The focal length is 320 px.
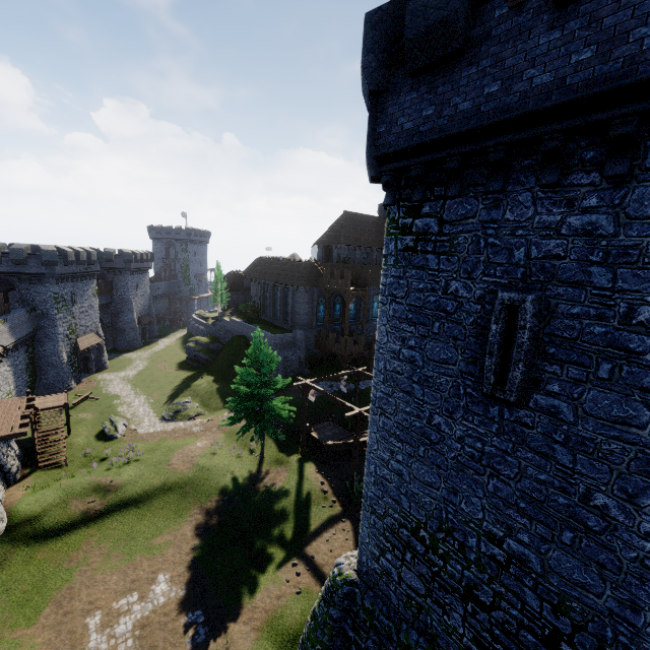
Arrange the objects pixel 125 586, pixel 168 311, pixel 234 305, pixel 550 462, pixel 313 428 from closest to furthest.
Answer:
pixel 550 462
pixel 125 586
pixel 313 428
pixel 234 305
pixel 168 311

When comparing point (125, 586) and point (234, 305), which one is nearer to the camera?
point (125, 586)

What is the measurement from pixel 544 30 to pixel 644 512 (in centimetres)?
869

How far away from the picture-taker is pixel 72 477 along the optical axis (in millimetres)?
23141

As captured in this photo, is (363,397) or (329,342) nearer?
(363,397)

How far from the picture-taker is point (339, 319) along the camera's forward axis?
43.5 metres

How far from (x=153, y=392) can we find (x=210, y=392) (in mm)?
7464

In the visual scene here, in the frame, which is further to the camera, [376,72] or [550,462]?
[376,72]

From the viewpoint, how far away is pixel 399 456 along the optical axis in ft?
32.6

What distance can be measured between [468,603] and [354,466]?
45.7 ft

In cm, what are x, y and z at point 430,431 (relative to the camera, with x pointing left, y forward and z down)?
(-291, 899, 294)

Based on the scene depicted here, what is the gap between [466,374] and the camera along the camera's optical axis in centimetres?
802

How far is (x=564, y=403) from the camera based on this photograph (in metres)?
6.46

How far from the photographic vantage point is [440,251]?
830 cm

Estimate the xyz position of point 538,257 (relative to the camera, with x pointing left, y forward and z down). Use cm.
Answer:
(-434, 660, -137)

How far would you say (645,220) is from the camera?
536cm

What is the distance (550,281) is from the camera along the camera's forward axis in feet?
21.2

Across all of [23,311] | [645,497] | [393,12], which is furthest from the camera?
[23,311]

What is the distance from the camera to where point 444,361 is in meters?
8.47

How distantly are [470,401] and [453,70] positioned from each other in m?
7.58

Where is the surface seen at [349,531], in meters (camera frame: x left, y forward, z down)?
(-1.55, 20.25, 12.88)

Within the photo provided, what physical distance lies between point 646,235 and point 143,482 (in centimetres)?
2917

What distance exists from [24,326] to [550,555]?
152 ft
